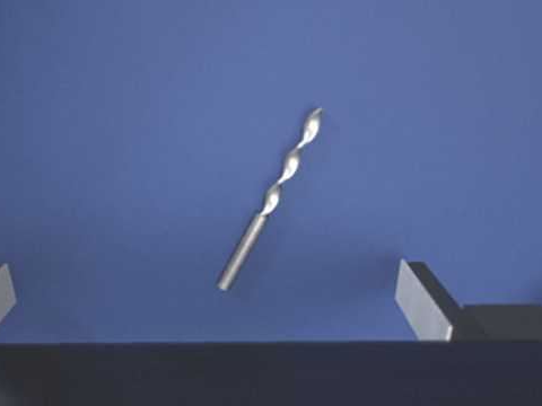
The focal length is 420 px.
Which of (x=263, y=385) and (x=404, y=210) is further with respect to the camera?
(x=404, y=210)

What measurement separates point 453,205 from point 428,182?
1.0cm

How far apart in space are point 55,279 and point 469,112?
116 millimetres

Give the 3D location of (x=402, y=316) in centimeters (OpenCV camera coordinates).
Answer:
(3.9, 3.4, 12.9)

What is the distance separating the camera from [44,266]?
0.363ft

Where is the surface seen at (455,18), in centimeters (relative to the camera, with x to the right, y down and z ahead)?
(4.2, -4.2, 9.9)

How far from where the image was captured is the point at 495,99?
10.7 cm

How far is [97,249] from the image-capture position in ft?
0.362

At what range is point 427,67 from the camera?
103mm

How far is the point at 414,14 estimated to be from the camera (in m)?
0.098

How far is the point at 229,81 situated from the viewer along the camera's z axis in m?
0.098

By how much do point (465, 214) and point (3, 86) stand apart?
120mm

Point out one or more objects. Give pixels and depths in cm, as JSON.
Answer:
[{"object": "tray", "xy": [194, 139], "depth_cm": 10.2}]

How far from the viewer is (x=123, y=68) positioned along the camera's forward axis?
0.095 metres

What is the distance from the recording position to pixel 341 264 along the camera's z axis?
120 mm
